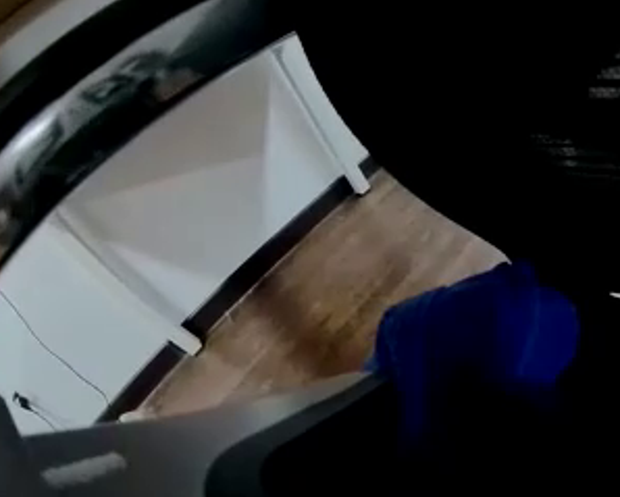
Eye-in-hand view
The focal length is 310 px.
Can you see a blue cloth? -> yes
How far from the camera would you say the point at (x=163, y=42) is? -> 8.7 cm
